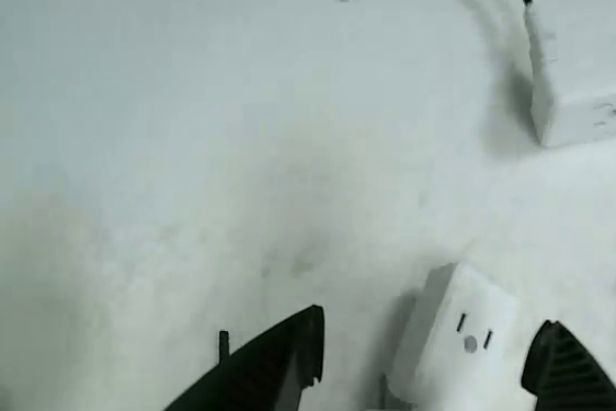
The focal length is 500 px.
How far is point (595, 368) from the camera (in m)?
0.105
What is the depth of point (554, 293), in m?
0.189
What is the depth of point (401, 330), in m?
0.201
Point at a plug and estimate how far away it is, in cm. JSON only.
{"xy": [448, 360], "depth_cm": 17.0}
